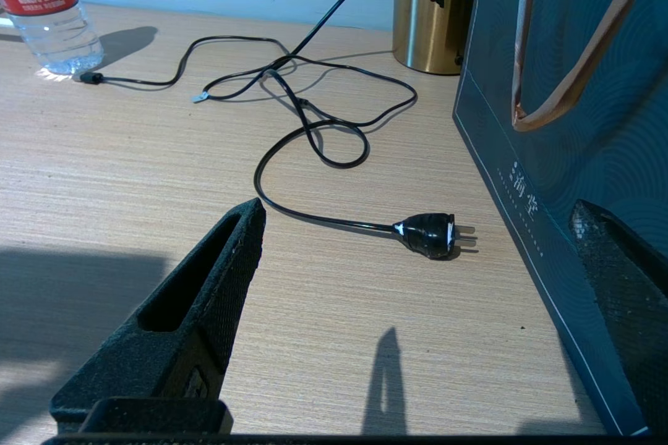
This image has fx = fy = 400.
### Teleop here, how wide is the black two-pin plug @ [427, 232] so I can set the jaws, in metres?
Approximately 0.032 metres

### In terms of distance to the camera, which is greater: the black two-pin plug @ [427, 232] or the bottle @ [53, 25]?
The bottle

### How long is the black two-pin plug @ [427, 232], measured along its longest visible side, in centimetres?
Approximately 4.5 centimetres

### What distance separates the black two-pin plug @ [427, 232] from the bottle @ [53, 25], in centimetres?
Approximately 44.8 centimetres

